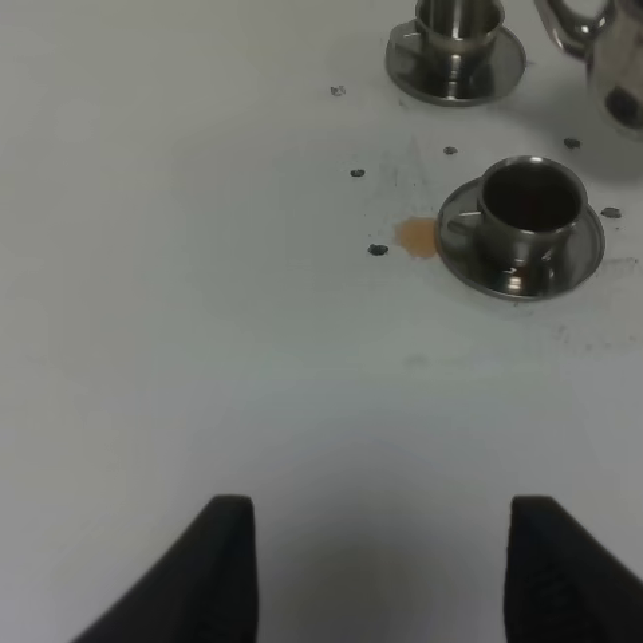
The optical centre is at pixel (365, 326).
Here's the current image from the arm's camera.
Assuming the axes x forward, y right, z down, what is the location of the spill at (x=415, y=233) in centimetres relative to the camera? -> [46.2, 2.9, -5.3]
